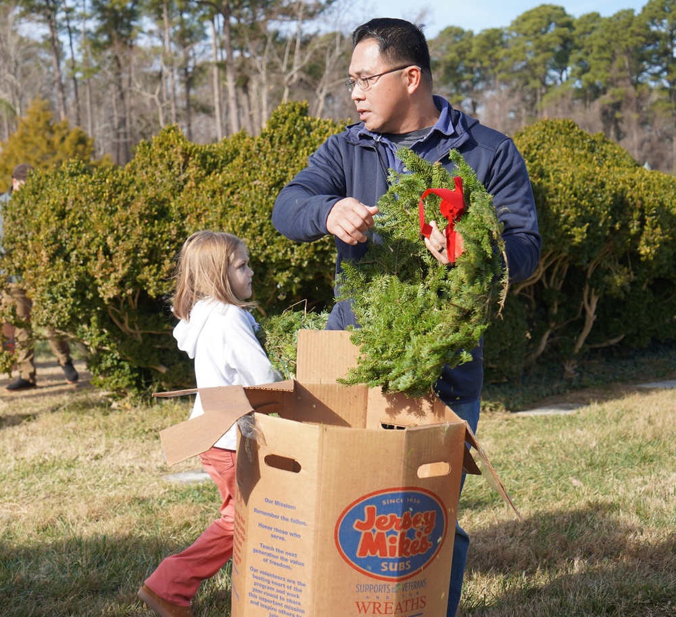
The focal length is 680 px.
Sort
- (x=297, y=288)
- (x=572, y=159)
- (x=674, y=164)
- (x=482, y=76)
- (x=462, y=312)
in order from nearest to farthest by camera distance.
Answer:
(x=462, y=312) < (x=297, y=288) < (x=572, y=159) < (x=674, y=164) < (x=482, y=76)

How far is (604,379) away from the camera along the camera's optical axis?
294 inches

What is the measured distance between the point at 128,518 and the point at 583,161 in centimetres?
553

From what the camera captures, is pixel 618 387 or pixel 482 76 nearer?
pixel 618 387

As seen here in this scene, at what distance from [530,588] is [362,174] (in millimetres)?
1915

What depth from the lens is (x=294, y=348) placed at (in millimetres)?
2533

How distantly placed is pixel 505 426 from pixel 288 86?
22.0m

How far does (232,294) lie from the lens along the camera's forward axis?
9.29ft

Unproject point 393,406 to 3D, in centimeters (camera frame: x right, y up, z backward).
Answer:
(16, -28, -192)

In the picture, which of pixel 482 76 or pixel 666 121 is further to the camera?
pixel 482 76

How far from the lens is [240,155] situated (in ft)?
18.0

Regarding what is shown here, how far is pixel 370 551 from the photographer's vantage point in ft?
5.09

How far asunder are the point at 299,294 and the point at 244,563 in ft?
13.0

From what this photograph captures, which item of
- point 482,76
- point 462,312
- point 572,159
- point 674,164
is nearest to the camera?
point 462,312

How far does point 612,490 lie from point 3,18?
32626 mm

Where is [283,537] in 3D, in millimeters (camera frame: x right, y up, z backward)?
(-127, -536, -1590)

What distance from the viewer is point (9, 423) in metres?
5.79

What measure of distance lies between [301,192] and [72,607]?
77.5 inches

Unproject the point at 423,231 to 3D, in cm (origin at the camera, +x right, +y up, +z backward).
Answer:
(22, 19, -172)

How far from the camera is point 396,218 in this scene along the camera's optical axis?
1.87 metres

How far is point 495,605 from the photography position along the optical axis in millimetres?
2748

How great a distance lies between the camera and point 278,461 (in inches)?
67.3

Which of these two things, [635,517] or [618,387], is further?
[618,387]
